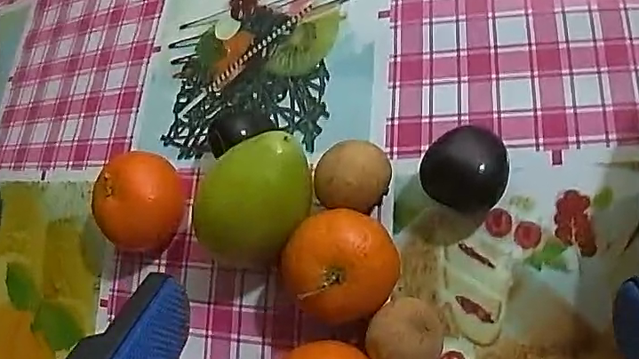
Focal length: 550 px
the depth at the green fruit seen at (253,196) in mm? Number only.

167

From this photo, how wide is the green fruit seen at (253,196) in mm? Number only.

33

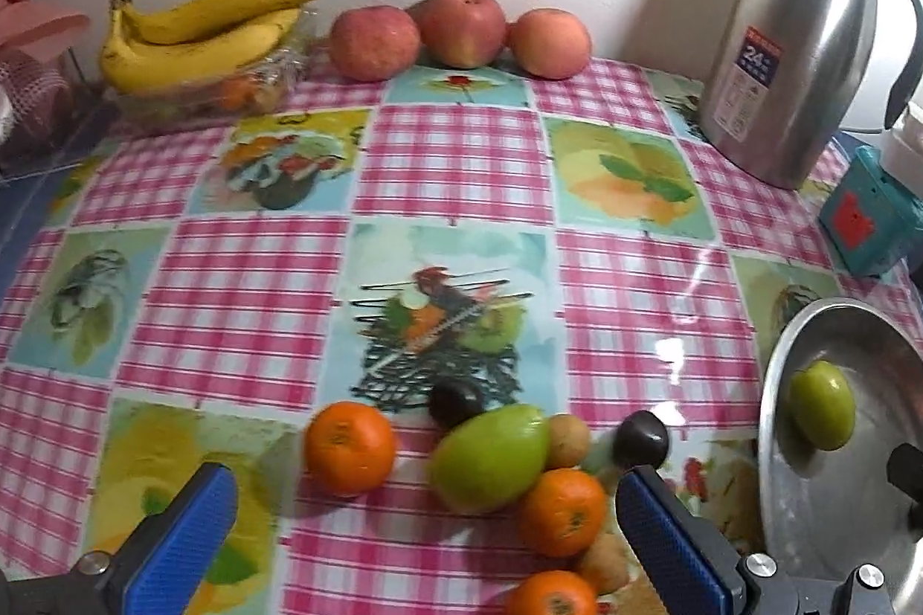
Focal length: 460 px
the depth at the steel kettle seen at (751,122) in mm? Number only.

271

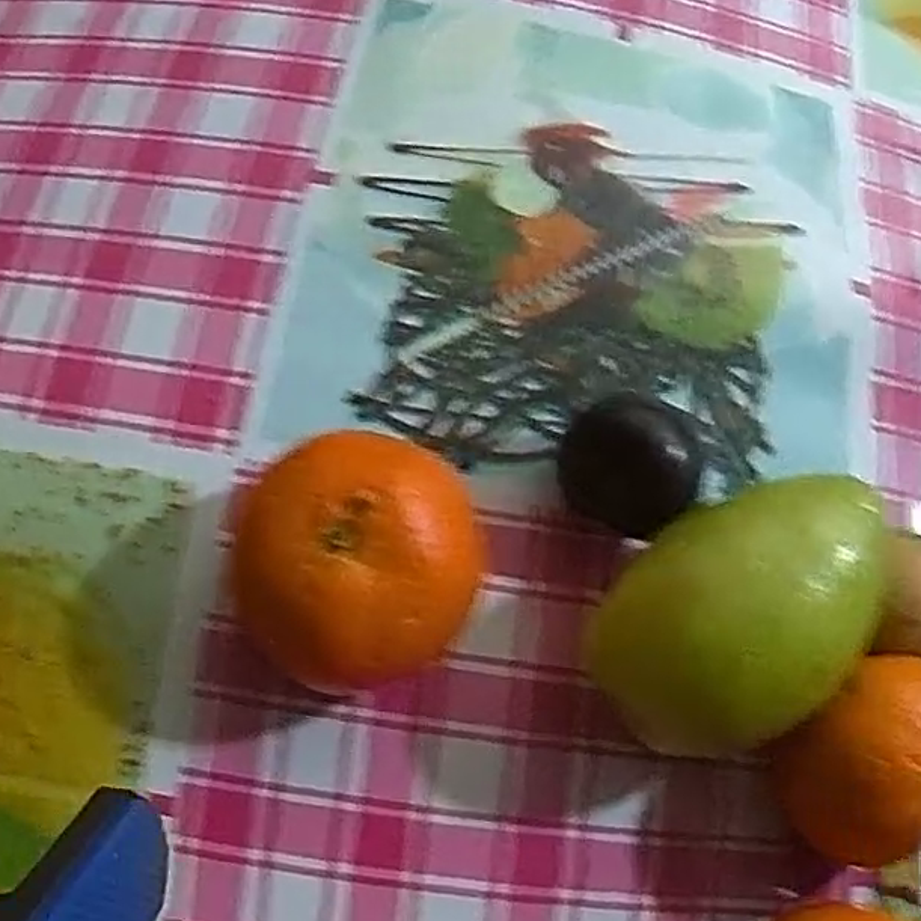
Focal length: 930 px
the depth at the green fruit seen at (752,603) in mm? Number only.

131

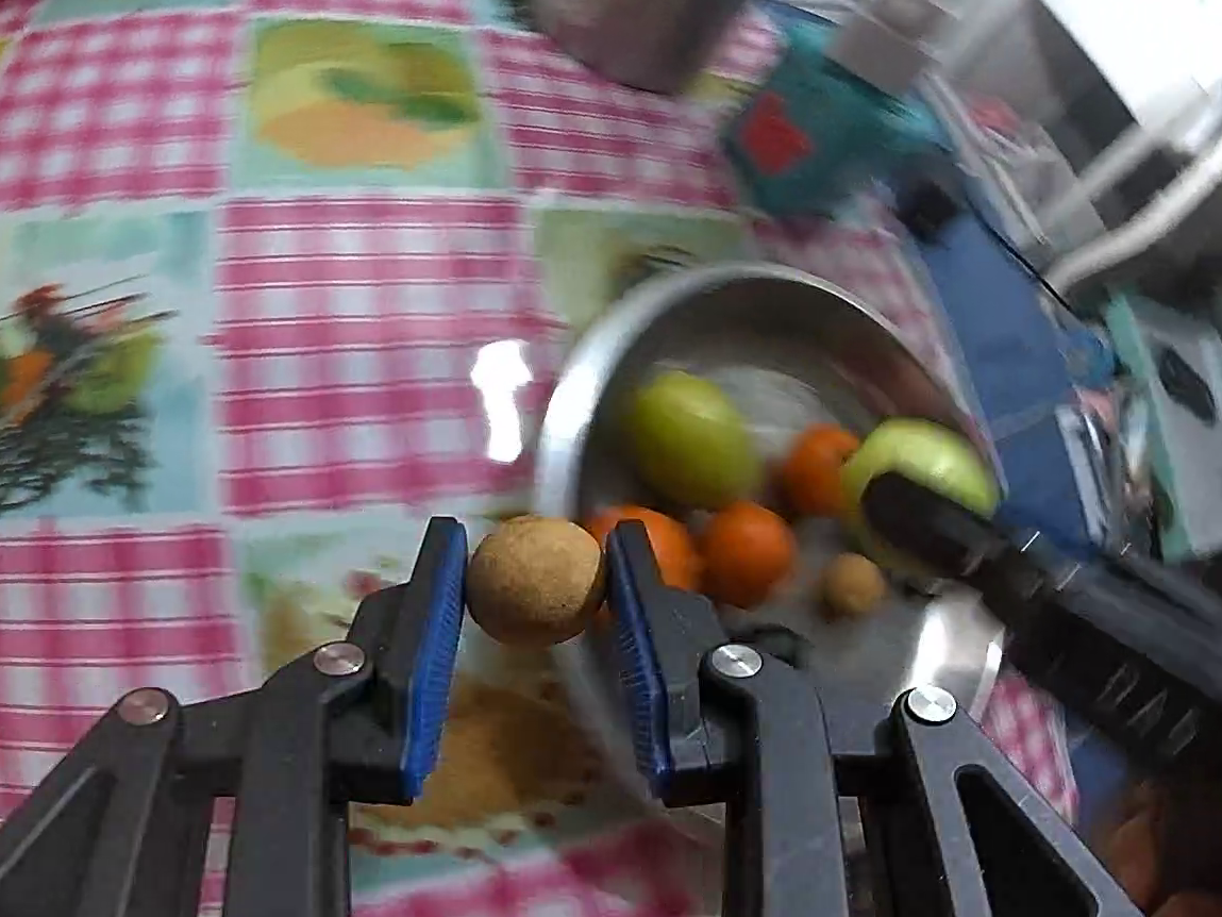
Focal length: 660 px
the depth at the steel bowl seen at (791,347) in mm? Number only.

281

